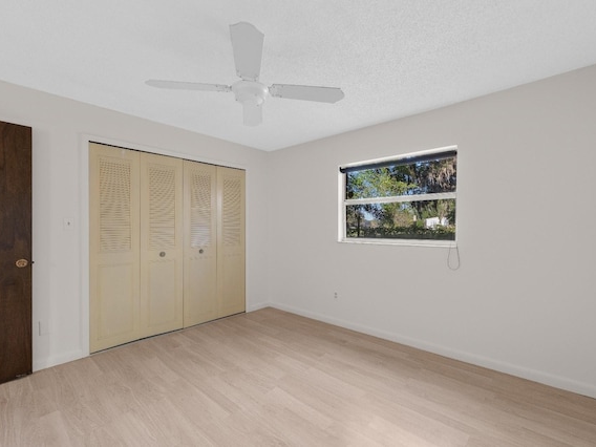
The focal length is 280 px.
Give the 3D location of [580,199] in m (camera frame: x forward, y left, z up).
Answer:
(2.05, -2.18, 0.18)

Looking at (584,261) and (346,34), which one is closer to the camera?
(346,34)

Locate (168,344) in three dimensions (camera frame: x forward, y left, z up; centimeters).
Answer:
(312, 141, -133)

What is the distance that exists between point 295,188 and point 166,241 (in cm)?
190

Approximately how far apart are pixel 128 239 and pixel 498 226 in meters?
3.76

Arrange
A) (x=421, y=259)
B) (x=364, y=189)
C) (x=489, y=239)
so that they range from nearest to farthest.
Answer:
1. (x=489, y=239)
2. (x=421, y=259)
3. (x=364, y=189)

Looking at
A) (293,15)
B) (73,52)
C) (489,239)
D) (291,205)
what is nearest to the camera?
(293,15)

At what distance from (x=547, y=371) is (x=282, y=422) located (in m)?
2.17

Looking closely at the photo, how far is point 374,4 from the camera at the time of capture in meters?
1.49

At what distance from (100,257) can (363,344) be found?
295 cm

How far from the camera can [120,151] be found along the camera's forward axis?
10.2 ft

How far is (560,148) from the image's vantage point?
213 centimetres

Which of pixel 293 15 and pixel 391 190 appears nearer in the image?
pixel 293 15

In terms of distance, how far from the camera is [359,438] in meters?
1.70

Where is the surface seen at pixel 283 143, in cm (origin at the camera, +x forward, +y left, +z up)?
(412, 20, 118)

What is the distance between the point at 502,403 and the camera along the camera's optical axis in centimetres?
198

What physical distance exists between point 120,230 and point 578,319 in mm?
4276

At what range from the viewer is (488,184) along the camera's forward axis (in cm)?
250

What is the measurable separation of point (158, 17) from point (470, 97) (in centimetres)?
258

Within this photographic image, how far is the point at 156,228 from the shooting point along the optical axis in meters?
3.37

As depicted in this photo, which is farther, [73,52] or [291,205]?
[291,205]

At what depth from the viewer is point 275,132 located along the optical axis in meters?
3.62

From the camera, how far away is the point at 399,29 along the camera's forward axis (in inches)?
66.2
